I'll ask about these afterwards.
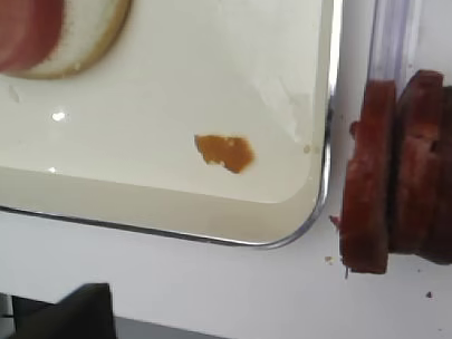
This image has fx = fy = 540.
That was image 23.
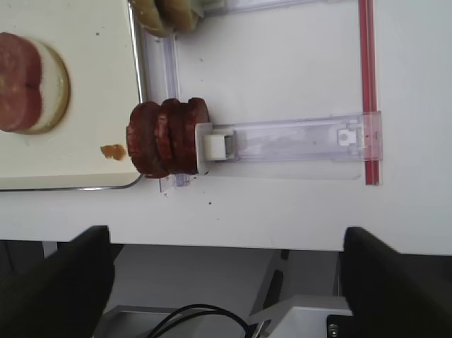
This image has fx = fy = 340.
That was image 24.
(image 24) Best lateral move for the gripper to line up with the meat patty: left.
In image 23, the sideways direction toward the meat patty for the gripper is right.
